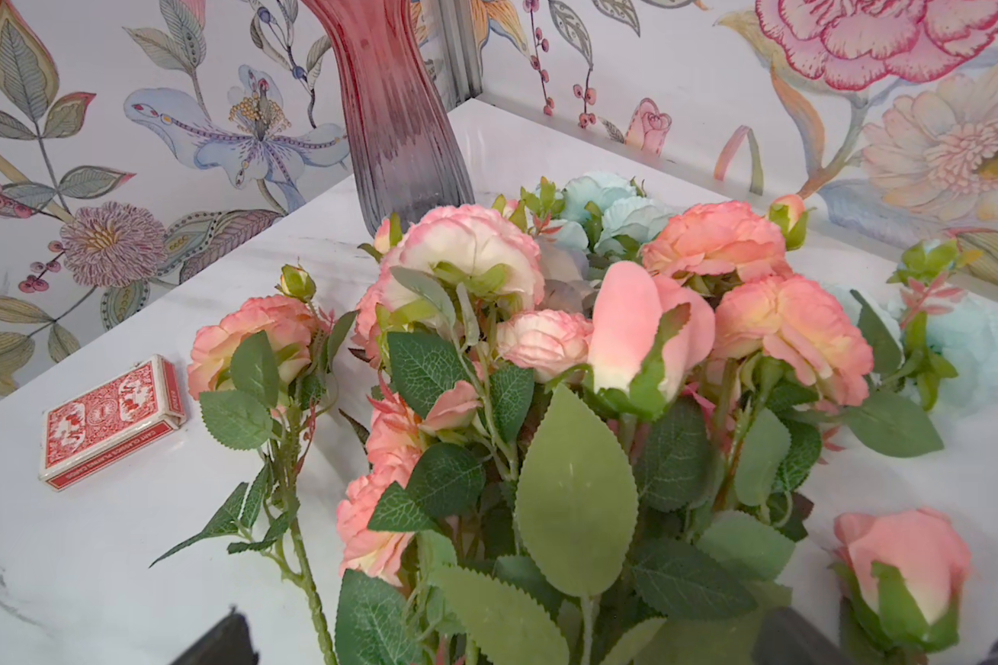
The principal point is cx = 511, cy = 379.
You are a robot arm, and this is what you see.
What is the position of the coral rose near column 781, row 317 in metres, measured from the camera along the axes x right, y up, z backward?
(0.130, 0.019, -0.238)
